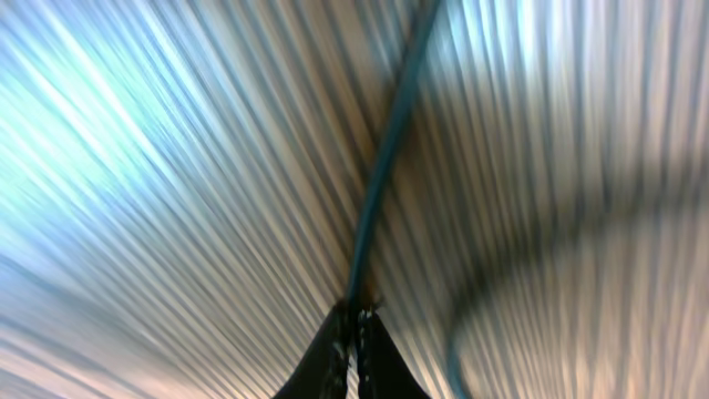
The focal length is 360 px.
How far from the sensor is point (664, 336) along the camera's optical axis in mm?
109

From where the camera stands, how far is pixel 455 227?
8.3cm

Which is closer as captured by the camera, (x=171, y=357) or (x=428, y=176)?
(x=428, y=176)

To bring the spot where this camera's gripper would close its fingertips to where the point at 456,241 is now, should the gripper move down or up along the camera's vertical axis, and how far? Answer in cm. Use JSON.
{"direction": "up", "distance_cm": 2.4}

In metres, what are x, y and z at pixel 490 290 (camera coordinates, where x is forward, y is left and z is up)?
(0.095, -0.035, -0.024)

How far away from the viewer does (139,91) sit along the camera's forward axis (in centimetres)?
6.4

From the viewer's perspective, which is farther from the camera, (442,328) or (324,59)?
(442,328)

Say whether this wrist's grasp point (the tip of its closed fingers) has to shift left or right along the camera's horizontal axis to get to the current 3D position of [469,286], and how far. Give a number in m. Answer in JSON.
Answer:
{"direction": "right", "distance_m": 0.030}

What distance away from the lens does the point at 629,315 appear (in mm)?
103

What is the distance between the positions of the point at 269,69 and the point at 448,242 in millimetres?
54

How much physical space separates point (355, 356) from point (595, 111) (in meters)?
0.083

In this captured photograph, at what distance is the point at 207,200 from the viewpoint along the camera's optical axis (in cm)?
7.6

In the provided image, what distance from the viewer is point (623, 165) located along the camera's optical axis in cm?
7.7

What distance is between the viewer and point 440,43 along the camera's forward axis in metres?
0.062

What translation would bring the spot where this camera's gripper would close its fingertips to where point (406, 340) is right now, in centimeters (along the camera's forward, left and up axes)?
(0.7, -1.5, -0.6)

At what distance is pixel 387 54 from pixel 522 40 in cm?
2.4

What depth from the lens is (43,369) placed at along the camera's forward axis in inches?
3.99

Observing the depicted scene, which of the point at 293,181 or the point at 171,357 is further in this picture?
the point at 171,357

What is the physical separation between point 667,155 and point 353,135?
0.222ft

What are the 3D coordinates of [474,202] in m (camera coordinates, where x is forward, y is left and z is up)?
(0.080, -0.026, 0.000)

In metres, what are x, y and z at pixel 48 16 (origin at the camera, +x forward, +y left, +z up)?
(0.057, 0.049, 0.029)

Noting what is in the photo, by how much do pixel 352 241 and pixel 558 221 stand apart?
0.049m

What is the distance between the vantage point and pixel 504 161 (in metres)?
0.075

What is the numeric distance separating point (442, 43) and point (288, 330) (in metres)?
0.079

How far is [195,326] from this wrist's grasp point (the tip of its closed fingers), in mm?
42
